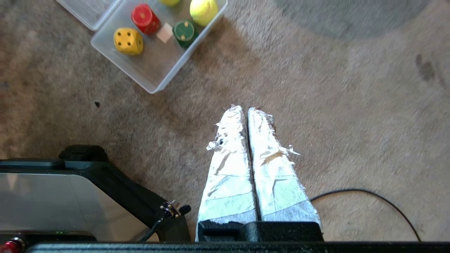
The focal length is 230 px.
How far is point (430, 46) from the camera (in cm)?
57.4
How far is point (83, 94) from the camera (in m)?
0.58
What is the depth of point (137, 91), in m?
0.58
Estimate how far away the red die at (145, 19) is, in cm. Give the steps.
Physical size ≈ 4.8 cm
Endpoints: (137, 26), (154, 13)
Apparent size = √((154 - 137)² + (26 - 13)²) = 21 px
Distance = focal length · physical size / apparent size = 230 · 4.8 / 21 = 52.6 cm
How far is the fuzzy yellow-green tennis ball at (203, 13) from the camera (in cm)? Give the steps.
Physical size ≈ 6.2 cm
Endpoints: (190, 13), (217, 13)
Apparent size = 217 - 190 = 27 px
Distance = focal length · physical size / apparent size = 230 · 6.2 / 27 = 52.8 cm
